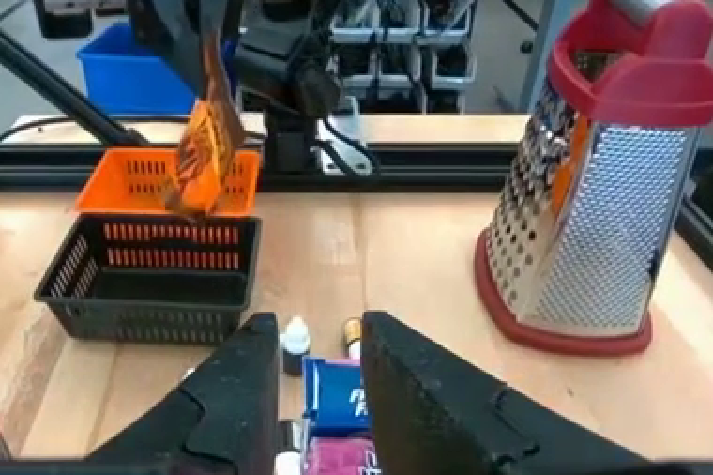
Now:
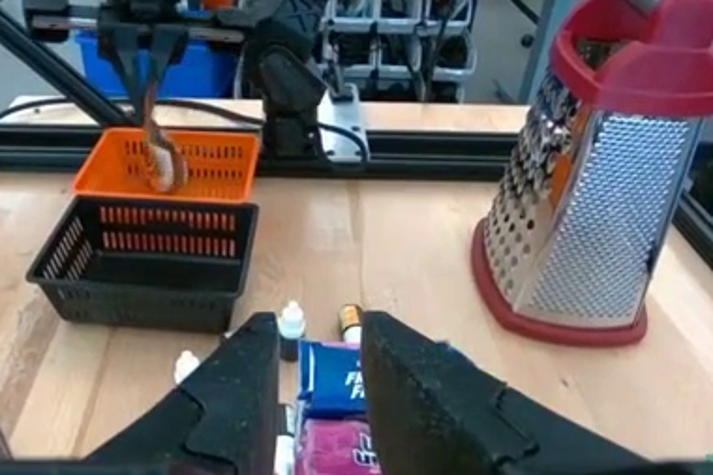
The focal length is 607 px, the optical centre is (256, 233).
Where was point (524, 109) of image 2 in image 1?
[524, 119]
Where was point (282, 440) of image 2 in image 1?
[288, 455]
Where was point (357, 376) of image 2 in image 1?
[360, 390]
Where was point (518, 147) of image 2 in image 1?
[518, 158]
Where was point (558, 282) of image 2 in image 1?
[561, 292]
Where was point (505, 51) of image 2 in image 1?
[505, 58]
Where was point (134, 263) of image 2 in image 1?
[138, 281]
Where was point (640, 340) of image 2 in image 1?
[645, 348]
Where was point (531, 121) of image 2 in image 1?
[531, 132]
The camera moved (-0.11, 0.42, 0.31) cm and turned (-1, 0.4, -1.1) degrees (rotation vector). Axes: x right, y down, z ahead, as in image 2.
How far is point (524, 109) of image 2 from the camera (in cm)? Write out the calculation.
In image 1: (524, 119)
Lens distortion: small
Corrected for the turn = (524, 119) rotated by (1, -0.4, 1.1) degrees = (522, 113)
Shift in y = 113 − 109 = 4 px, too small to triangulate
Depth by eye ≈ 74.8 cm
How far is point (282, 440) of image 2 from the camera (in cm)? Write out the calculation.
In image 1: (288, 455)
Lens distortion: small
Corrected for the turn = (288, 455) rotated by (1, -0.4, 1.1) degrees = (279, 444)
Shift in y = 444 − 440 = 4 px, too small to triangulate
Depth by eye ≈ 37.0 cm
